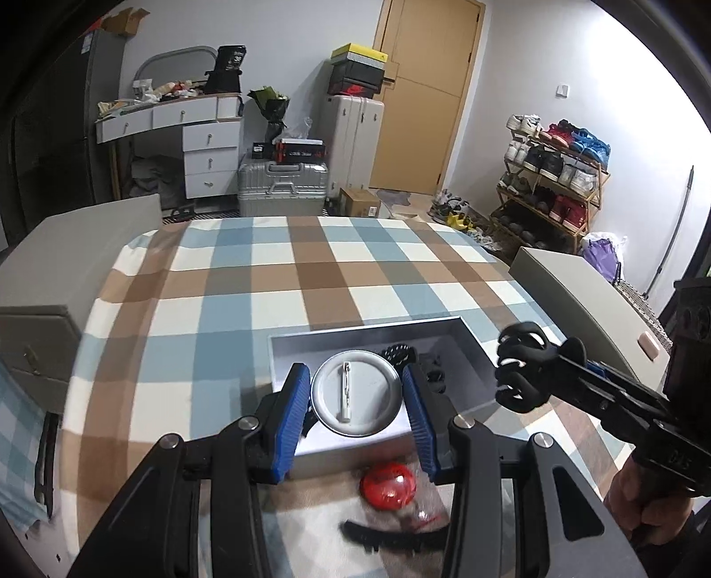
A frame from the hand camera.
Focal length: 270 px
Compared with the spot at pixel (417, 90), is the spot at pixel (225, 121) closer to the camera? yes
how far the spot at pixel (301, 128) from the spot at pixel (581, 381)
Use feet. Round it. 6 feet
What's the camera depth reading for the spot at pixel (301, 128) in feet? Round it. 5 feet
